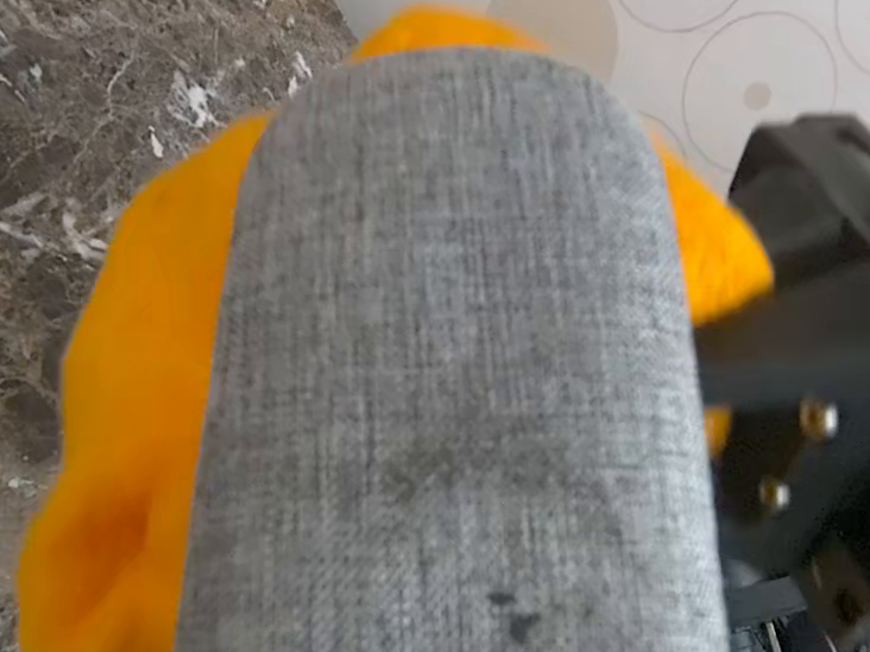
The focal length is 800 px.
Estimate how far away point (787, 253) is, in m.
0.158
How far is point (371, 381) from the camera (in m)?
0.087
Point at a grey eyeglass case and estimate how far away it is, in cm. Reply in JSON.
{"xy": [453, 514], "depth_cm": 8.2}
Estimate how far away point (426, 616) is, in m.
0.078
